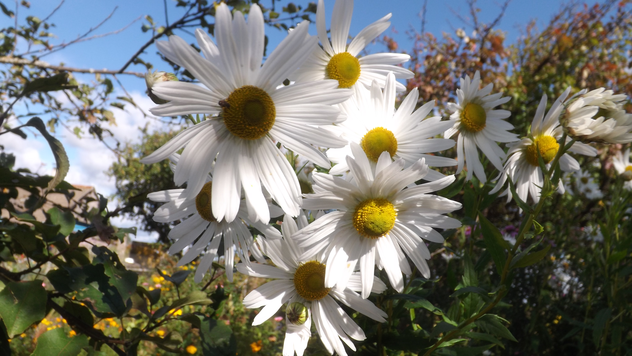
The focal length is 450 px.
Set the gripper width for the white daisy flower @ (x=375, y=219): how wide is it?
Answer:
2.8 in
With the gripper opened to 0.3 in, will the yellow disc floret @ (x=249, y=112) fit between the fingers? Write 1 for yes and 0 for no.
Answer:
0
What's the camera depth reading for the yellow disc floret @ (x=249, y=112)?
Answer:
6.7 in
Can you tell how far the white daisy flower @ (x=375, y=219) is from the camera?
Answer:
7.5 in
